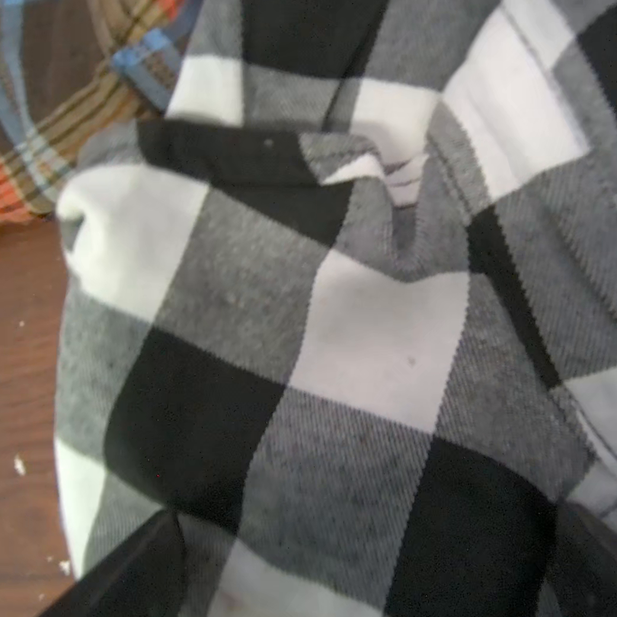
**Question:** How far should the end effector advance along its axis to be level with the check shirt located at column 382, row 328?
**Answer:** 25 mm

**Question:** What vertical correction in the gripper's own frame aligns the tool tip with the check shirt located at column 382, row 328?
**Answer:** 37 mm up

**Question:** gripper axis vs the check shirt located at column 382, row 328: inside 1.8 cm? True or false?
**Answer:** False

